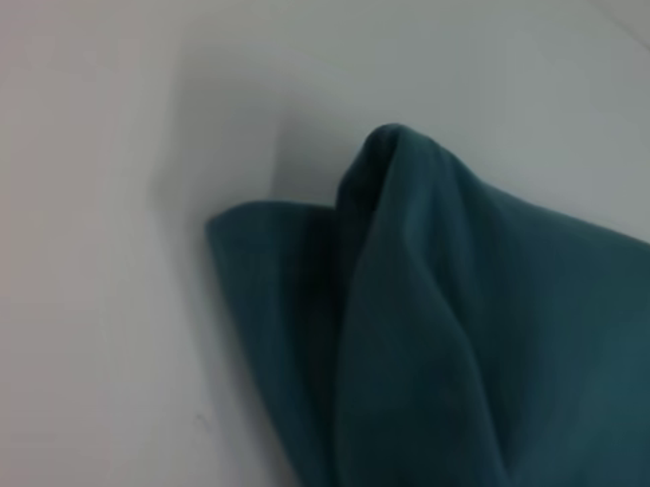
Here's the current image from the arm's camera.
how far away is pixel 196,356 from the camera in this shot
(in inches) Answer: Its depth is about 7.3 in.
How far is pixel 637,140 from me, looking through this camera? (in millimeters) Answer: Approximately 347 mm.
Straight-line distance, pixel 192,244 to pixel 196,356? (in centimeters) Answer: Around 2.7 cm.
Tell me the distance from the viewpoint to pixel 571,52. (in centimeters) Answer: Close to 33.4 cm.
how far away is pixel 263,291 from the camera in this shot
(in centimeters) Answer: About 19.7 cm.
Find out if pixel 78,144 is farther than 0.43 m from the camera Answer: no
